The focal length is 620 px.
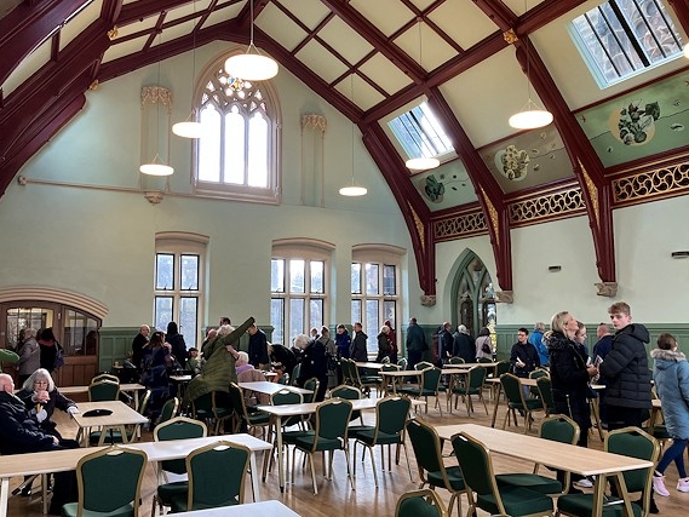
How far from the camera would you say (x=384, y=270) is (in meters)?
16.4

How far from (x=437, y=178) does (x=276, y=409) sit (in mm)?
9758

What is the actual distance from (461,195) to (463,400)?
198 inches

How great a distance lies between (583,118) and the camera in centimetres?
1093

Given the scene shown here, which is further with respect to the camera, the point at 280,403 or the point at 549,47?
the point at 549,47

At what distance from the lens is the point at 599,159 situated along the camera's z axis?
1128 centimetres

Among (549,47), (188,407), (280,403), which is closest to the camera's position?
(280,403)

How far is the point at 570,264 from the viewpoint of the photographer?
12.2 m

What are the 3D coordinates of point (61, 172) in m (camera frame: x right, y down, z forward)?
(-5.59, -1.70, 12.20)

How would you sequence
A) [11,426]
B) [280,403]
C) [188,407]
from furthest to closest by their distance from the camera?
[188,407] → [280,403] → [11,426]

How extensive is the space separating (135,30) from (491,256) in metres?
8.80

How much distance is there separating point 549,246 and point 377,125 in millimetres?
5184

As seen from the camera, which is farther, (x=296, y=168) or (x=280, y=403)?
(x=296, y=168)

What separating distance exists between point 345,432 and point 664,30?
7.48 metres

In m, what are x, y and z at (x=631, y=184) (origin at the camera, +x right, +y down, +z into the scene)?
(5.08, -1.31, 10.95)

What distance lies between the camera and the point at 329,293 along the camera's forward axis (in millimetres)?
15336

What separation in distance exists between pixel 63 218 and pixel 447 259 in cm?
884

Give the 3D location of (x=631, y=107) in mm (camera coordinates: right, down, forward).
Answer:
(4709, -2484, 10153)

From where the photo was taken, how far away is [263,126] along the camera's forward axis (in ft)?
47.9

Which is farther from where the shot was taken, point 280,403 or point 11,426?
point 280,403

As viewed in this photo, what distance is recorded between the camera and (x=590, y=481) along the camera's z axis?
5.76 metres

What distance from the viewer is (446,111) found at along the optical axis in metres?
12.9

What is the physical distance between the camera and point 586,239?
11848 mm
